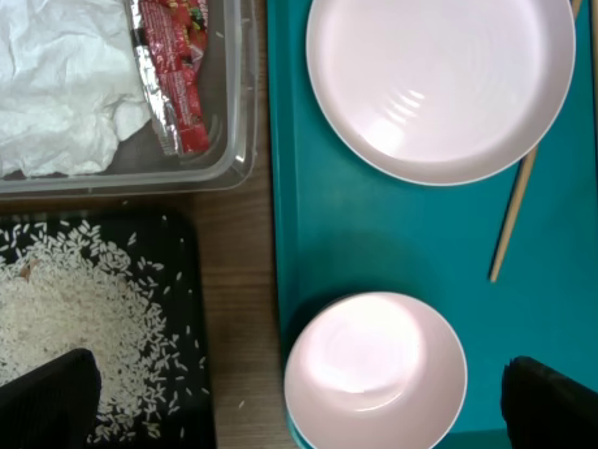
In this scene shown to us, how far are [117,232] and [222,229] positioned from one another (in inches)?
2.92

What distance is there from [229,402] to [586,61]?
0.370 metres

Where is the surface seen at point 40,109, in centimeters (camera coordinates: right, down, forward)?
(-16.6, -7.3, 27.0)

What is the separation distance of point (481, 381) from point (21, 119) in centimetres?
37.6

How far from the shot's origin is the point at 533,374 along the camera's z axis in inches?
3.30

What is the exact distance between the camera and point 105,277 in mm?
302

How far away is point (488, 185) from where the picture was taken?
312 millimetres

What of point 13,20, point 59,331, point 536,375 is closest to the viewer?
point 536,375

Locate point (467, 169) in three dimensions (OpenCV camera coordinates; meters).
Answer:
(0.120, -0.039, 0.299)

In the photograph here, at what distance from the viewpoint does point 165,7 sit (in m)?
0.259

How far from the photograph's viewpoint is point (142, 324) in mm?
307

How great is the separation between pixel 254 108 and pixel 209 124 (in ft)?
0.135

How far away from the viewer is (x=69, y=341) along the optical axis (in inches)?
11.80

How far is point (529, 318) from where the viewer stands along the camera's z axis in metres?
0.323

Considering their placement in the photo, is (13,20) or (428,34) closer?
(13,20)

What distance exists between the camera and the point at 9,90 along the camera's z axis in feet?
0.870

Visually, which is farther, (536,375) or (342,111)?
(342,111)

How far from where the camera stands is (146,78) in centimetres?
25.3

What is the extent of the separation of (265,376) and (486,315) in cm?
17.5

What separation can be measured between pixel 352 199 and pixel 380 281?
6.4cm

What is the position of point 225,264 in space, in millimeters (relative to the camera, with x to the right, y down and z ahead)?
(-54, 29, 310)

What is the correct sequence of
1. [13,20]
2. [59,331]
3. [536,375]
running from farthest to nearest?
[59,331]
[13,20]
[536,375]
